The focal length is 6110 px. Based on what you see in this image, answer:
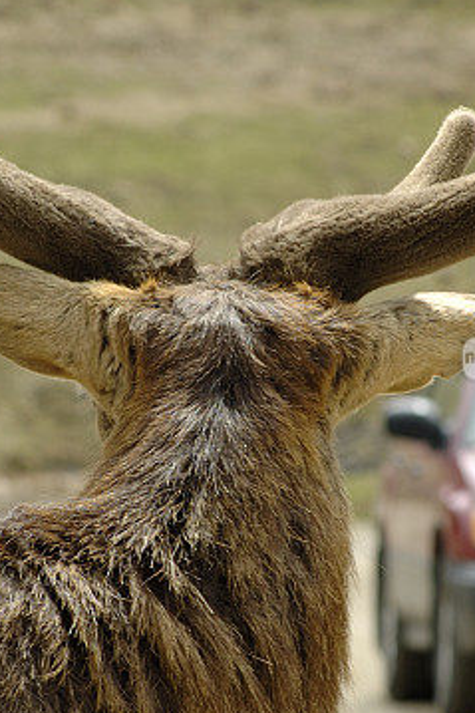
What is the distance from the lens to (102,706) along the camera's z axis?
353 inches

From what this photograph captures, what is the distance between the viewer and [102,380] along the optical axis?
998 cm

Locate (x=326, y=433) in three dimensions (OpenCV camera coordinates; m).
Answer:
(0.14, 0.12, 9.84)

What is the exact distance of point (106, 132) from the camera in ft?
242

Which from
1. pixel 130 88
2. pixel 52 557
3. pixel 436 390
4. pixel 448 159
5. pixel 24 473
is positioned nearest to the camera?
pixel 52 557

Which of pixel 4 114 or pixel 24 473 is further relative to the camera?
pixel 4 114

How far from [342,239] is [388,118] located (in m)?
65.5

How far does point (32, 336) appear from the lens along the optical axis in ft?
32.5

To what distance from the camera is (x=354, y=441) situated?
173 ft

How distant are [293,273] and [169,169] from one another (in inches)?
2364

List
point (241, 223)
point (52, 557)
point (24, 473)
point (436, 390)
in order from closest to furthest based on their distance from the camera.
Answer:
point (52, 557) < point (436, 390) < point (24, 473) < point (241, 223)

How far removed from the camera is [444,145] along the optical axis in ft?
40.3

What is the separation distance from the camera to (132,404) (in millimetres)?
9766

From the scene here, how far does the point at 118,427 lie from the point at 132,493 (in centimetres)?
35

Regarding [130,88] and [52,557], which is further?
[130,88]

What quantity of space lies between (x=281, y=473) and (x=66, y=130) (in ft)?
210

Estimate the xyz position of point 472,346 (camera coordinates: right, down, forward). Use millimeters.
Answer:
(396, -17, 10296)

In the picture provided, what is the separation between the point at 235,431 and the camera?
31.2ft

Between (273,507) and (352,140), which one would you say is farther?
(352,140)

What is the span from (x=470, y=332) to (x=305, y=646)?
3.12ft

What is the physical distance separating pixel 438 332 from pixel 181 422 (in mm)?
722

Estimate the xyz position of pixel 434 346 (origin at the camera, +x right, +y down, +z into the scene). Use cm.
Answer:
(33, -2, 1012)

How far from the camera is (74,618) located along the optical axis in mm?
9102
